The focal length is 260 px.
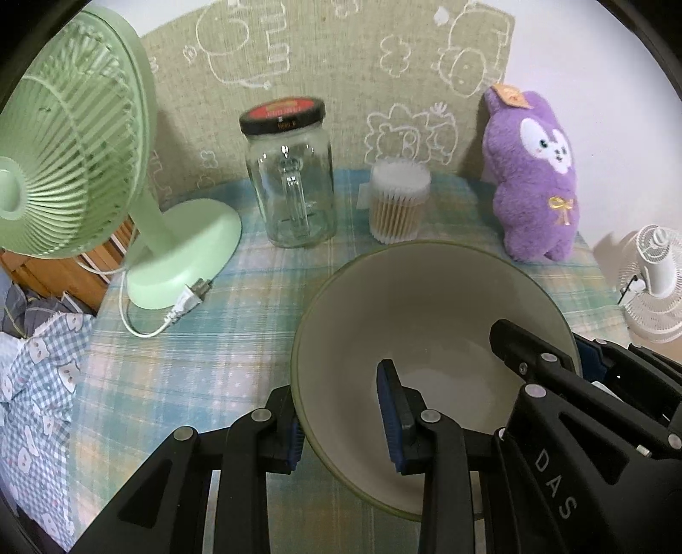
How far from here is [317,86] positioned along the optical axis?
0.749 feet

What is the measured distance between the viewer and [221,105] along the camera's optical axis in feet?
0.762

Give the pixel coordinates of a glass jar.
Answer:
(294, 179)

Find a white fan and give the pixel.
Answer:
[652, 281]

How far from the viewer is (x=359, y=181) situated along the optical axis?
0.318 m

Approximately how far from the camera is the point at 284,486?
147 millimetres

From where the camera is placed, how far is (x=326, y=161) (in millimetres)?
196

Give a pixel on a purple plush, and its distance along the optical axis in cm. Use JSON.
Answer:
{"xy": [537, 175], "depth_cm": 19.7}

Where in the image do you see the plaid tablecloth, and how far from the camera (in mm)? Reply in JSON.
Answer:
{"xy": [222, 333], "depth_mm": 215}

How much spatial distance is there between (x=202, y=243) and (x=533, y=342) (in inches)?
11.71

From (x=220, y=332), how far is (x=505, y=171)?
336 mm

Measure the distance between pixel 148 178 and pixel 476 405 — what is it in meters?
0.490

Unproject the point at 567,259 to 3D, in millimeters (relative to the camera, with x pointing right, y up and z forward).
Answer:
(297, 50, 252)

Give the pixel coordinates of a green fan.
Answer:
(73, 141)

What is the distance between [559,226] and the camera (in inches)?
8.16

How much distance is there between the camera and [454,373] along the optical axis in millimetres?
137

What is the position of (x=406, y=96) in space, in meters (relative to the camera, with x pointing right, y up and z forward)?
(0.074, 0.238, 0.238)

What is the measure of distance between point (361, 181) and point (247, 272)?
187mm

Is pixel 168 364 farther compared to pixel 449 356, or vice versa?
pixel 168 364

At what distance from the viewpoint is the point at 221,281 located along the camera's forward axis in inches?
9.73

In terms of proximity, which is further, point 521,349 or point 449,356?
point 449,356

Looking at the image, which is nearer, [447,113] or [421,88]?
[421,88]
